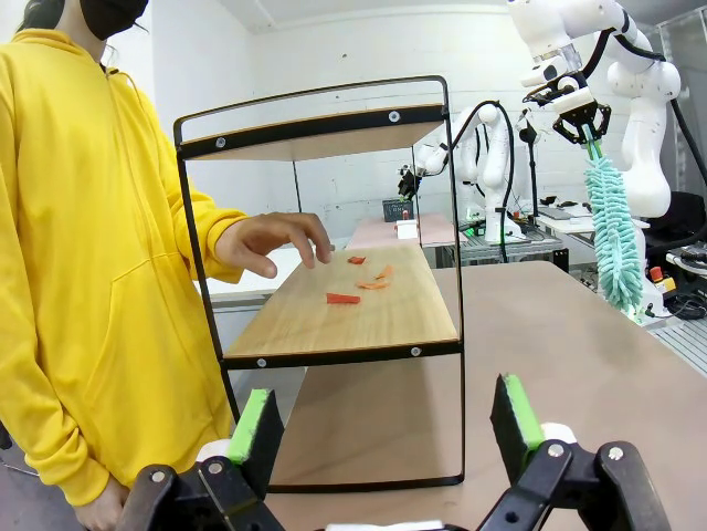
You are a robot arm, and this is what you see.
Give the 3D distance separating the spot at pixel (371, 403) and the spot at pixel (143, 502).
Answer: 45.5cm
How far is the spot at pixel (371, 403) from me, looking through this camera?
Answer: 51.2cm
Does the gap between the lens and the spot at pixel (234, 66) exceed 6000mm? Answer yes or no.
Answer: No
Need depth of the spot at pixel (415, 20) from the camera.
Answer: 320.7cm
